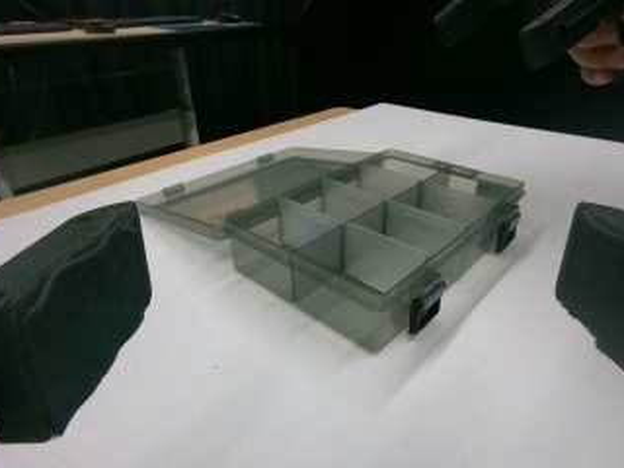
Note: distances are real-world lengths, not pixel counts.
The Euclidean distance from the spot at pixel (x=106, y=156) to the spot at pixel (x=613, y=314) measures 1771 millimeters.
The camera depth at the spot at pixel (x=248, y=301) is 275 millimeters.
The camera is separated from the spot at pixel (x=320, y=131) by 632 millimeters.
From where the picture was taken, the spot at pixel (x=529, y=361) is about 223 millimeters away.
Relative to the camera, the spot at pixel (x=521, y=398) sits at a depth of 203 millimeters.
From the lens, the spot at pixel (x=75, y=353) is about 67 millimeters away.
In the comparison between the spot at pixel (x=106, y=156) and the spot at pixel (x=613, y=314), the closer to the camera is the spot at pixel (x=613, y=314).
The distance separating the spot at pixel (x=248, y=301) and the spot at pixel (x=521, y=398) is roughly 165 millimeters.
